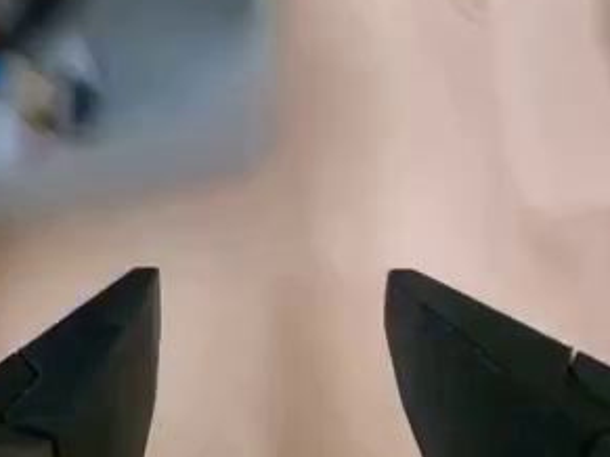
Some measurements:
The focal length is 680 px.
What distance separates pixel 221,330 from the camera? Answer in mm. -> 258
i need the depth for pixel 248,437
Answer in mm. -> 244
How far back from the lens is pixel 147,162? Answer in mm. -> 282
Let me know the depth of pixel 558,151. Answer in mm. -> 271
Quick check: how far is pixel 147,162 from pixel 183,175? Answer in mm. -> 17
